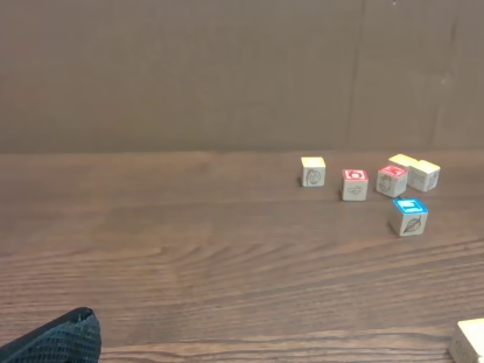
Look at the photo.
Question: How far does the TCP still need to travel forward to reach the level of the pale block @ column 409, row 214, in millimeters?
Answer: 286

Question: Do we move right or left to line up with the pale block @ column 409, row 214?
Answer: right

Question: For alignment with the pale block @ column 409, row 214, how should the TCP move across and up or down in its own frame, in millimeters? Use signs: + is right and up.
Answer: [125, -124]

